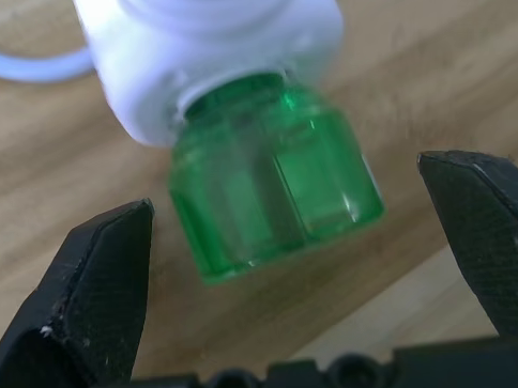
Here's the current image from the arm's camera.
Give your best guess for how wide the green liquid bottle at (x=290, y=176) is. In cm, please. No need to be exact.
4 cm.
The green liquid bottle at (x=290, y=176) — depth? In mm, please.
83 mm.
